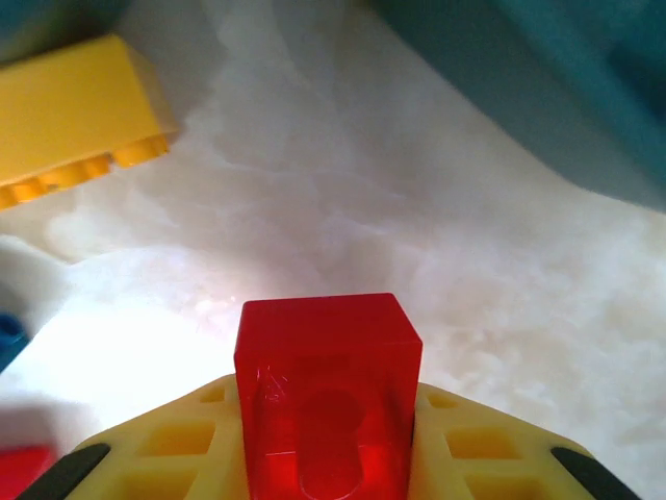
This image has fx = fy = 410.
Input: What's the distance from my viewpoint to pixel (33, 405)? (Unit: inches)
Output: Approximately 5.0 in.
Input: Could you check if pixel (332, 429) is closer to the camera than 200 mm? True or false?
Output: True.
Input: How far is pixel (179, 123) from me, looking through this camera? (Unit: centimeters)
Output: Approximately 11.2 cm.
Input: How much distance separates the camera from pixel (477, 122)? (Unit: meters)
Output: Approximately 0.130 m.
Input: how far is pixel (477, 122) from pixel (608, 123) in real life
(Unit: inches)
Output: Approximately 2.6 in.
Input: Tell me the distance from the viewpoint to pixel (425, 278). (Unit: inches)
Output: Approximately 5.6 in.
